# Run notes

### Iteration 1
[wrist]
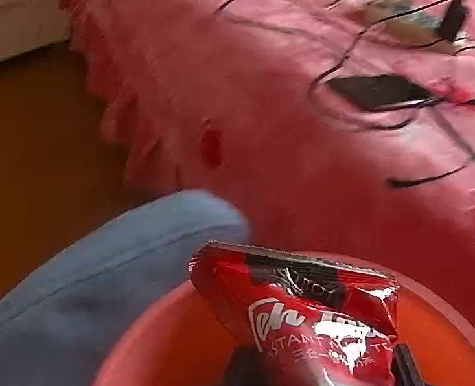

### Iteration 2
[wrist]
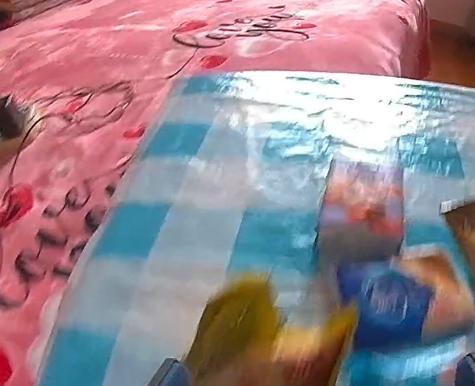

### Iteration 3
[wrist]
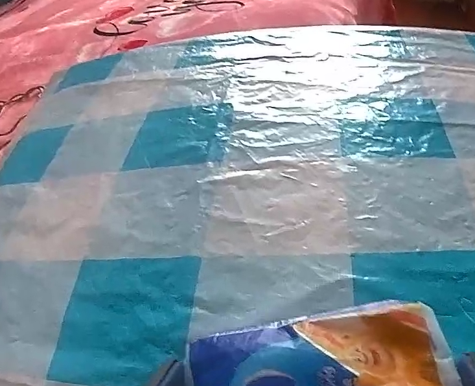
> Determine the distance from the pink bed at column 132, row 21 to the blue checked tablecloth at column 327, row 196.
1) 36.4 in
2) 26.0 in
2) 26.0 in
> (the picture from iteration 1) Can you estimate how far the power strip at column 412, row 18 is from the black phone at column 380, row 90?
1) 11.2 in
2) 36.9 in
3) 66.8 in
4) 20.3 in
1) 11.2 in
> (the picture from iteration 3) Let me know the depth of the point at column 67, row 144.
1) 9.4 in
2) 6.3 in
1) 9.4 in
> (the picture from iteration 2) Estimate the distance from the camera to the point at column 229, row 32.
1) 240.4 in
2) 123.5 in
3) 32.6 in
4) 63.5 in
3) 32.6 in
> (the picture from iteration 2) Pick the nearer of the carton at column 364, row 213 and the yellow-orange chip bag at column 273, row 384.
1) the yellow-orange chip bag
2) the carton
1) the yellow-orange chip bag
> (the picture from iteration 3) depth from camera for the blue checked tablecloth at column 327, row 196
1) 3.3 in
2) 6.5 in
2) 6.5 in
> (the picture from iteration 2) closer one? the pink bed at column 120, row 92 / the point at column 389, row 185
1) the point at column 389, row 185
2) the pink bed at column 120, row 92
1) the point at column 389, row 185
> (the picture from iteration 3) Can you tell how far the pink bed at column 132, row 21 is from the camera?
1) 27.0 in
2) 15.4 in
1) 27.0 in
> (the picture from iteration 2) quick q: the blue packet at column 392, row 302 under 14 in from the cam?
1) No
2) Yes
2) Yes
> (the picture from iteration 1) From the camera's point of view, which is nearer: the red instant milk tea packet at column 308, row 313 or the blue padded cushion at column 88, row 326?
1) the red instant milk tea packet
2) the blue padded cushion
1) the red instant milk tea packet
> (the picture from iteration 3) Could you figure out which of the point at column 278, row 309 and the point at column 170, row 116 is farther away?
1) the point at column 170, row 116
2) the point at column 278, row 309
1) the point at column 170, row 116
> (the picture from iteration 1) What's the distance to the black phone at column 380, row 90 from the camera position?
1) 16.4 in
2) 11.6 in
1) 16.4 in
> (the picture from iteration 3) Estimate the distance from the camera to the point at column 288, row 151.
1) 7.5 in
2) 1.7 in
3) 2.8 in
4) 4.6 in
1) 7.5 in
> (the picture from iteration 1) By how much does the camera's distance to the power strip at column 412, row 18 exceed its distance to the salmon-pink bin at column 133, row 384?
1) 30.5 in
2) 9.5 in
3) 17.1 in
3) 17.1 in
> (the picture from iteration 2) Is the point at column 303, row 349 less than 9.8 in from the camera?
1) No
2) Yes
2) Yes
